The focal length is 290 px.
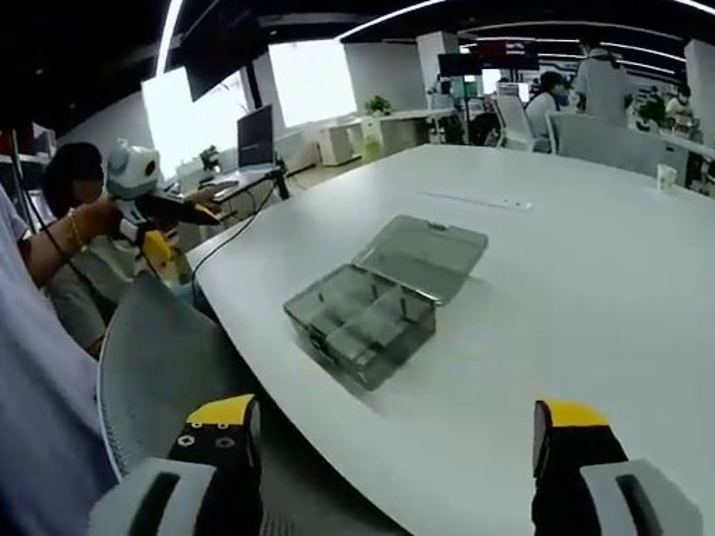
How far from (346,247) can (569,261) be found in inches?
16.11

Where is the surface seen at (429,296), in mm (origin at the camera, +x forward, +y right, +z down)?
(322, 81, 32)

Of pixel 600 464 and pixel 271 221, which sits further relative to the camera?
pixel 271 221

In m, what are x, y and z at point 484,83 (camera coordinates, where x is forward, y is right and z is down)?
(3.727, 1.982, -3.042)

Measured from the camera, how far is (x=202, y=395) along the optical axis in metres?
0.274

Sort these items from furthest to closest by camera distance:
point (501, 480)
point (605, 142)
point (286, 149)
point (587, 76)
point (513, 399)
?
point (286, 149), point (587, 76), point (605, 142), point (513, 399), point (501, 480)

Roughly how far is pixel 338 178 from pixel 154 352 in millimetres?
947

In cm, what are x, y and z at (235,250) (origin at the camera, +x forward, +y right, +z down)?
(71.0, -31.6, -4.5)

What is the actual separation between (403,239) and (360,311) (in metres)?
0.134

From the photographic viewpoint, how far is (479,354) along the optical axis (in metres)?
0.289

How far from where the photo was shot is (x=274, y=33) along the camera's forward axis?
366.4cm

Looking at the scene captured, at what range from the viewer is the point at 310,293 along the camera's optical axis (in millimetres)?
395

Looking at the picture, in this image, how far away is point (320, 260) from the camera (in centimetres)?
55.7

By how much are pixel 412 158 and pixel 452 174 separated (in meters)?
0.355

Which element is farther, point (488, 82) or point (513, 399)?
point (488, 82)

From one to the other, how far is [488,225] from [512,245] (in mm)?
86

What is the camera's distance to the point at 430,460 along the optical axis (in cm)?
20.4

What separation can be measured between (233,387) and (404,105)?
6.693 meters

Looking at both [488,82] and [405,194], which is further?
[488,82]

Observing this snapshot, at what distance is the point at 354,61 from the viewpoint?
4.887 metres

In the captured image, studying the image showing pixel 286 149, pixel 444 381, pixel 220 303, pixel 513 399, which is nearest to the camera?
pixel 513 399

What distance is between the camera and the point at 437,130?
13.511 feet

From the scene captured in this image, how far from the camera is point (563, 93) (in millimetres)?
1577
